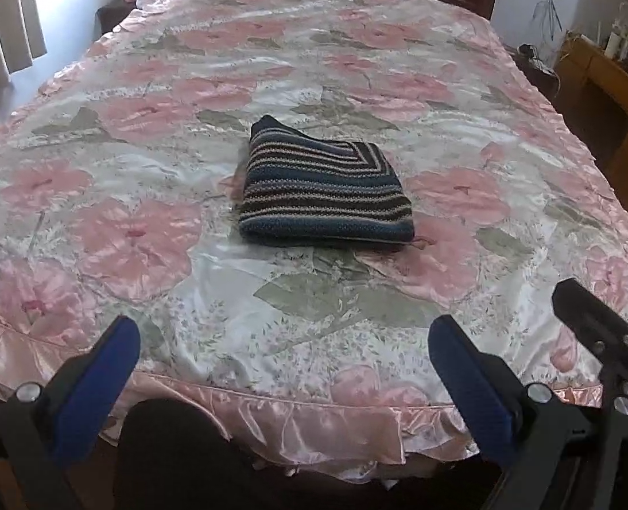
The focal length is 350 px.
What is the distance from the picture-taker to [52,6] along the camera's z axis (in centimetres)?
96.9

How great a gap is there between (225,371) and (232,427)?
0.234 feet

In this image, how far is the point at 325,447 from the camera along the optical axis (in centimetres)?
38.0

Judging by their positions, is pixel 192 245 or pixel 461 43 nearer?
pixel 192 245

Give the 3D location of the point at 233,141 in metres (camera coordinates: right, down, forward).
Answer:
(-0.153, -0.218, 0.637)

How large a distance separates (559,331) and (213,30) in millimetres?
1301

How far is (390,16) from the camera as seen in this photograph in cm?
131.8

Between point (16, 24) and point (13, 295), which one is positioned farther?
point (16, 24)

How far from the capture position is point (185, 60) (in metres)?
0.837

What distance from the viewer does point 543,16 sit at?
1562mm

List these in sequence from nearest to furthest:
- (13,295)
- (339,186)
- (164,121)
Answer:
1. (13,295)
2. (339,186)
3. (164,121)

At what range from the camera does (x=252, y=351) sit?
1.309 ft

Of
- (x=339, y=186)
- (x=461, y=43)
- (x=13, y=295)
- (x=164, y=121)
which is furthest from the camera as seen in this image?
(x=461, y=43)

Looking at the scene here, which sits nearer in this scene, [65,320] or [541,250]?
[65,320]

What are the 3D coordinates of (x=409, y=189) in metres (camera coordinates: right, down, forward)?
(0.182, -0.121, 0.640)

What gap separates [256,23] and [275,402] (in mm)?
1251

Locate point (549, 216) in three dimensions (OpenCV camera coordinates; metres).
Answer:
(0.503, -0.068, 0.622)

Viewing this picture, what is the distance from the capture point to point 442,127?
0.814 metres

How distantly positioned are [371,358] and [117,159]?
0.531 metres

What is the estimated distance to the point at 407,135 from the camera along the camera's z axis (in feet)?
2.532

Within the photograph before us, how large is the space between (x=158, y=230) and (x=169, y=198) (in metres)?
0.069

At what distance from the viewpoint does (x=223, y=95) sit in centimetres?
75.0

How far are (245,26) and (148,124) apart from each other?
28.13 inches
